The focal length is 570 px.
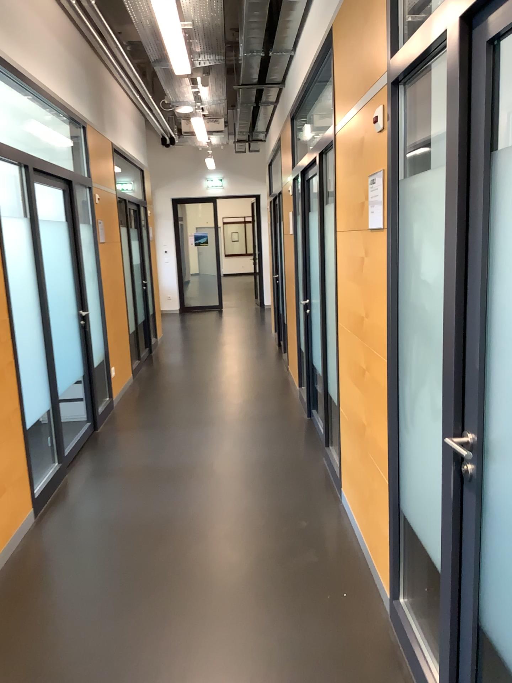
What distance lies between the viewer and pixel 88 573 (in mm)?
2719

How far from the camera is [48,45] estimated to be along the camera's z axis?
3998 mm

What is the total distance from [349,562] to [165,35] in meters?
3.48

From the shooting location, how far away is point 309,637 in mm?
2229

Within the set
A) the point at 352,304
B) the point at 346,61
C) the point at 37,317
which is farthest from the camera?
the point at 37,317

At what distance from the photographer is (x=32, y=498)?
10.7 feet

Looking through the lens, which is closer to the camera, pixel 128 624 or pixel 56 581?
pixel 128 624

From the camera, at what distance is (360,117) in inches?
97.0

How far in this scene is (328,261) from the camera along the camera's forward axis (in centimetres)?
379

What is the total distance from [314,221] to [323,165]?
444 mm

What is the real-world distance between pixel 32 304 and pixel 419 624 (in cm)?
258

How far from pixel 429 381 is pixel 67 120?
3702 millimetres

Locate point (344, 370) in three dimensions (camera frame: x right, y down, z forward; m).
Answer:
(0.48, 0.20, 3.09)

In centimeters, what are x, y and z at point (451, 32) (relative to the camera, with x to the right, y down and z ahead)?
(48, -74, 140)

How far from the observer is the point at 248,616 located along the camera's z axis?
2.36 m

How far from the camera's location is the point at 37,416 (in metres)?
3.33

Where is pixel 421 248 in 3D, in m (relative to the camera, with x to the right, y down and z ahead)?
(0.52, -0.27, 1.79)

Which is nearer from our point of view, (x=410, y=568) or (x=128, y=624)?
(x=410, y=568)

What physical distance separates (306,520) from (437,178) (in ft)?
6.97

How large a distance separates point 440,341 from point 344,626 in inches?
51.4

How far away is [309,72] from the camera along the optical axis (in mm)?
4012

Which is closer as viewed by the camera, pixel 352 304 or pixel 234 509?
pixel 352 304

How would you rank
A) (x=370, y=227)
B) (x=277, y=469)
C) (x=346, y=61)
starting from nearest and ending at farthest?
(x=370, y=227), (x=346, y=61), (x=277, y=469)
